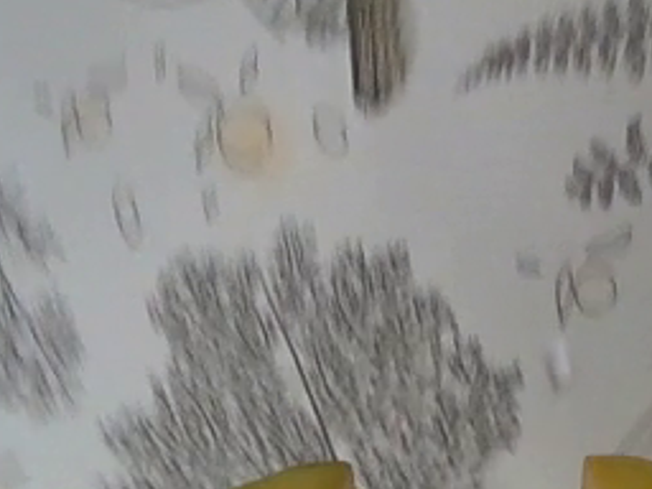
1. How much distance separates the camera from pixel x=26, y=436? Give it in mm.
About 164 mm from the camera.
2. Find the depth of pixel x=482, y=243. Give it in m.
Around 0.142 m.
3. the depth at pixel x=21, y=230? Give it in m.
That's 0.166 m.
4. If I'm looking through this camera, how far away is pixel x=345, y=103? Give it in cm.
It's roughly 14.9 cm from the lens.
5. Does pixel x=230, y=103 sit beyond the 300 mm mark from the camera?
No.
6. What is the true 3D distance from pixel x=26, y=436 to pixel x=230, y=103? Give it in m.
Around 0.060 m.
